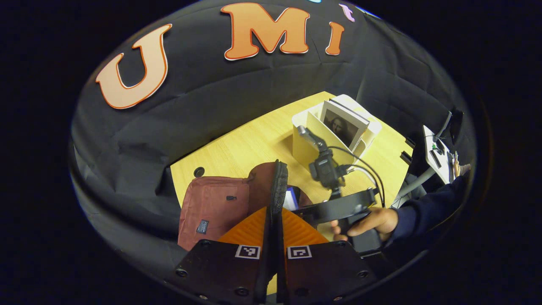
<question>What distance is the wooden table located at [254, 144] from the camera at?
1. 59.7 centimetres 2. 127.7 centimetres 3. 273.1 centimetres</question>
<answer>1.</answer>
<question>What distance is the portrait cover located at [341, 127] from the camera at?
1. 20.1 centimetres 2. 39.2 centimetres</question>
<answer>2.</answer>
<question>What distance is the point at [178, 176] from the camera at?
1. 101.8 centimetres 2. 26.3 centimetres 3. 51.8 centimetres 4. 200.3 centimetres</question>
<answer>3.</answer>
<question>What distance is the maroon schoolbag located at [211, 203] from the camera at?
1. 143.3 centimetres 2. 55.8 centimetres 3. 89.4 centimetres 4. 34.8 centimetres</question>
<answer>4.</answer>
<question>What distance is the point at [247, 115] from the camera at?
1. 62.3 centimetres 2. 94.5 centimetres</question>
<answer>1.</answer>
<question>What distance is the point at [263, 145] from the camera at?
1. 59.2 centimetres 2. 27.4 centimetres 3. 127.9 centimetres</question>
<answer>1.</answer>
